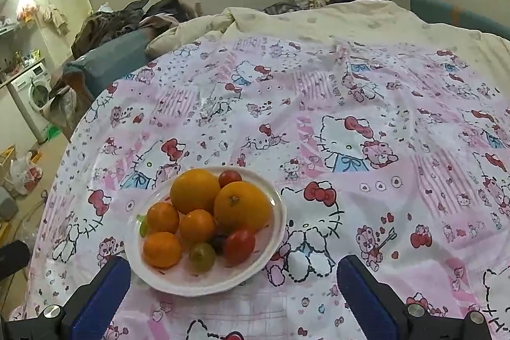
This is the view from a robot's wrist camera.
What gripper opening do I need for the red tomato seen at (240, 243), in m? 0.037 m
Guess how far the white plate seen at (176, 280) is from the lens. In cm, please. 25.5 cm or so.
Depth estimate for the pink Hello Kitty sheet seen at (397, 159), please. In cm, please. Roughly 28.9 cm from the viewpoint.
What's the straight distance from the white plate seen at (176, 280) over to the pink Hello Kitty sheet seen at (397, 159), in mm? It comes to 317 mm.
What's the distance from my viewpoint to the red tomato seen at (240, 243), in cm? 25.8 cm or so.
